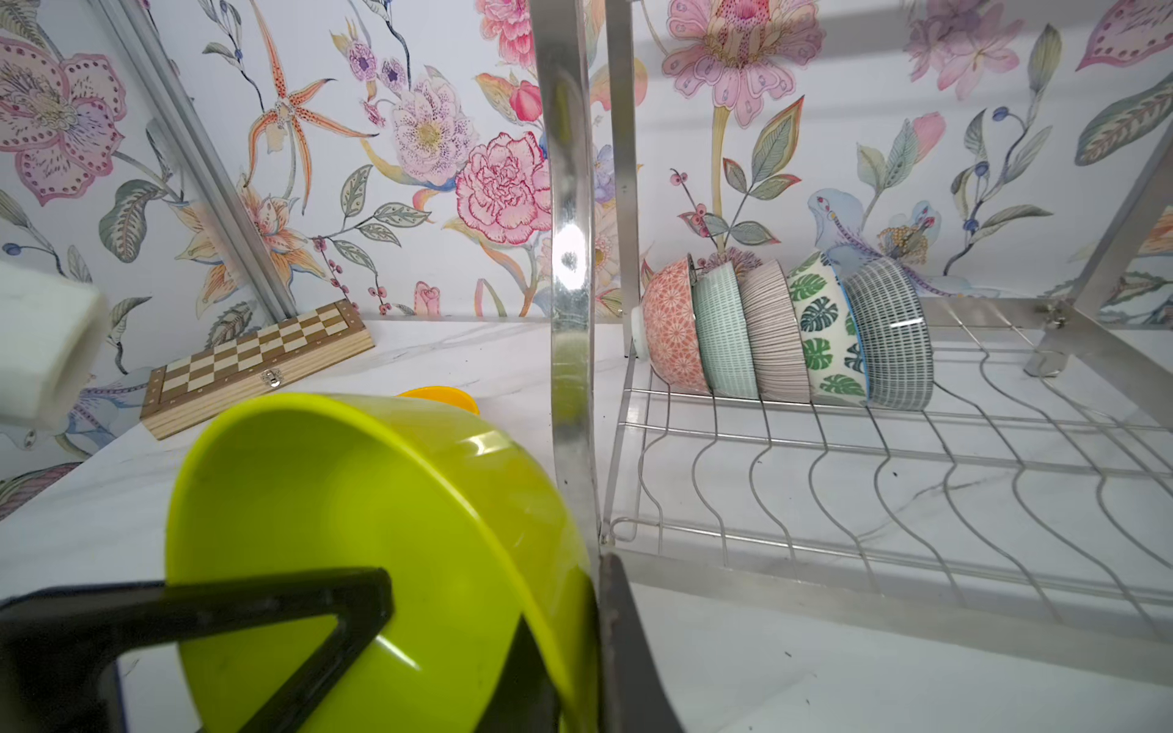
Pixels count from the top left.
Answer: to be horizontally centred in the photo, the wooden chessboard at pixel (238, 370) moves right.
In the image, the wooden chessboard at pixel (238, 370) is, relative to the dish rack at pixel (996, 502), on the left.
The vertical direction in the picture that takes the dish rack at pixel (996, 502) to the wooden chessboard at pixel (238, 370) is up.
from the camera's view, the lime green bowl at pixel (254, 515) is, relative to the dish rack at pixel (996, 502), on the left.
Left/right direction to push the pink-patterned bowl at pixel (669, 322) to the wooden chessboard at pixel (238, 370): left.
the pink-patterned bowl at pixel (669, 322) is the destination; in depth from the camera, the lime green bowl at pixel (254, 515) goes farther
